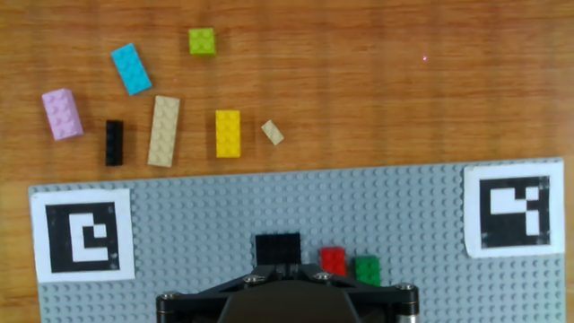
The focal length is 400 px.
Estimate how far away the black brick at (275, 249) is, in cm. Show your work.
Physical size ≈ 3.1 cm
Edge pixels: (256, 250), (300, 248)
Size in the image = √((300 − 256)² + (250 − 248)²) = 44 px
Depth = focal length × physical size / size in the image = 400 × 3.1 / 44 = 28.2 cm
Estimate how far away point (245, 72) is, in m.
0.29
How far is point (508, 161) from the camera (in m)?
0.29
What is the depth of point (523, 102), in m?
0.29
